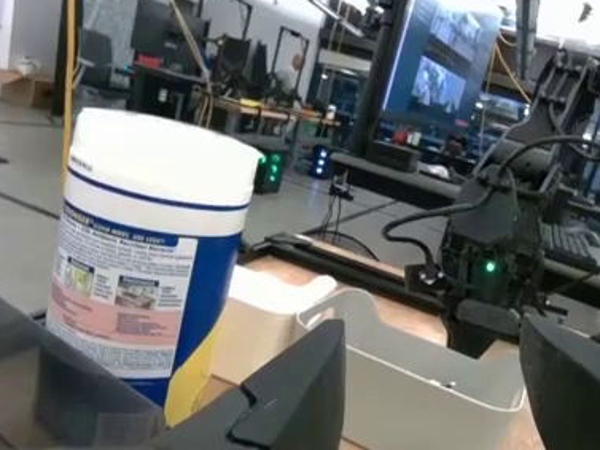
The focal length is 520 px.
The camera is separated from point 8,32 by 5.179 m.
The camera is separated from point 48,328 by 0.344 m.
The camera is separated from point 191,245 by 0.318 m.
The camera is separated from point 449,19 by 1.084 m.
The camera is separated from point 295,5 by 5.263 m.
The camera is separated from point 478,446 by 0.363 m.
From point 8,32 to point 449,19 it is 5.189 m.
